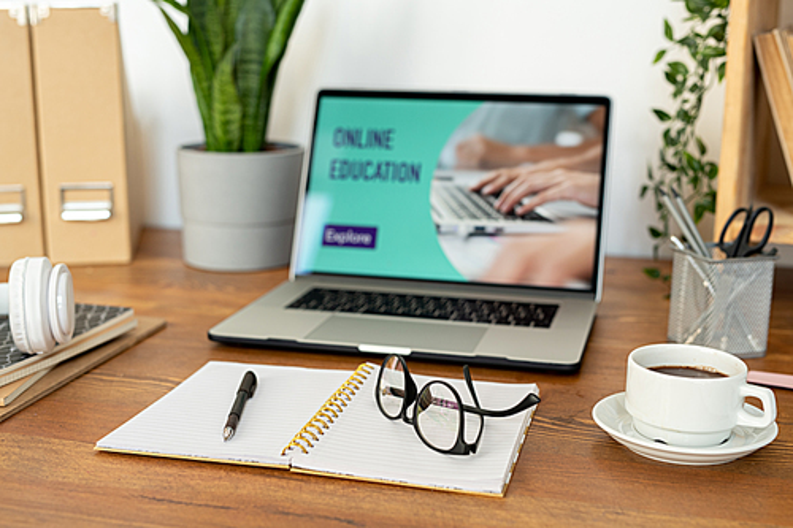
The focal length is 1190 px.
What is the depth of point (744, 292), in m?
1.101
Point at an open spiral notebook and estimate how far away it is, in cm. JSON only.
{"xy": [340, 438], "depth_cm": 92.7}
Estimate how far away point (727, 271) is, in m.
1.098
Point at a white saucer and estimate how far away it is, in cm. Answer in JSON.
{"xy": [678, 454], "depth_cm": 89.0}
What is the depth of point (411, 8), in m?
1.560
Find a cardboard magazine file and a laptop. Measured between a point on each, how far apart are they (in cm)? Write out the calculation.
Cardboard magazine file: pixel (81, 133), depth ≈ 141.8 cm
Laptop: pixel (425, 259), depth ≈ 130.8 cm
Offset in the image plane ≈ 43.4 cm
Depth offset = 141.8 − 130.8 = 11.0 cm
Straight-line distance = √(offset in the image plane² + depth offset²) = √(43.4² + 11.0²) = 44.8 cm
